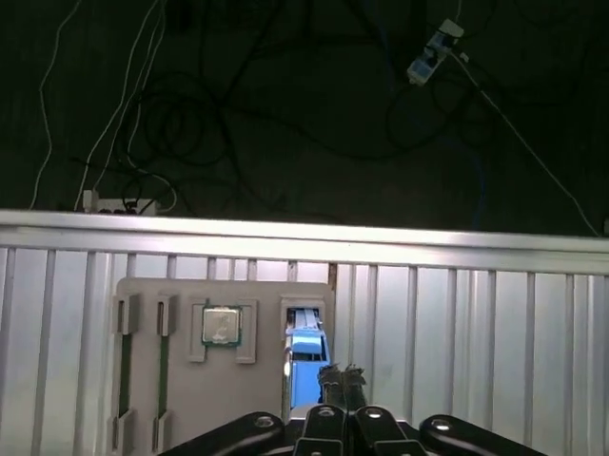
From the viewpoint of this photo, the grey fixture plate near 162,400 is 35.1 cm away.
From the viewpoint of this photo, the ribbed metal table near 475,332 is 37.0 cm away.
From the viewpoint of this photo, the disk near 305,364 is 21.0 cm away.
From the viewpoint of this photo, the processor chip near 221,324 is 34.6 cm away.
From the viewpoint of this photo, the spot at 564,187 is 123.0 cm away.
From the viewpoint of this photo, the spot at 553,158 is 123.4 cm away.
